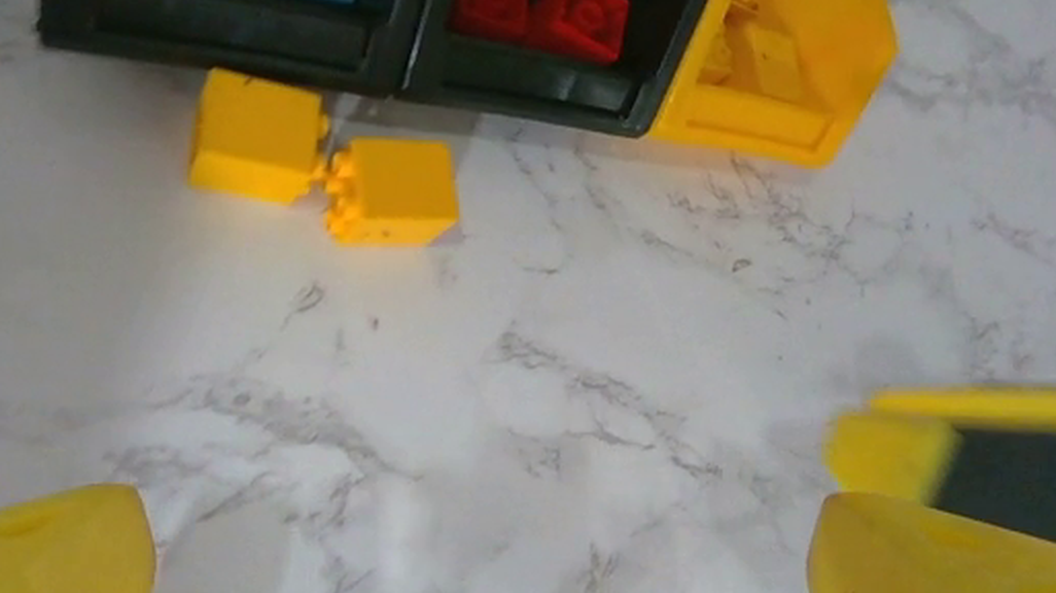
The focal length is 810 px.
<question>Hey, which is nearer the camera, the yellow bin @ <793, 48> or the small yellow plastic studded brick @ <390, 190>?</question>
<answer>The small yellow plastic studded brick.</answer>
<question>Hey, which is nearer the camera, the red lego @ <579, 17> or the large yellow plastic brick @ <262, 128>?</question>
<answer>The large yellow plastic brick.</answer>
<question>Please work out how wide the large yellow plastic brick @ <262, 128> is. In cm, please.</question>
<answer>4.1 cm.</answer>
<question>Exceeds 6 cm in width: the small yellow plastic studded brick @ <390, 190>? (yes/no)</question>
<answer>No.</answer>
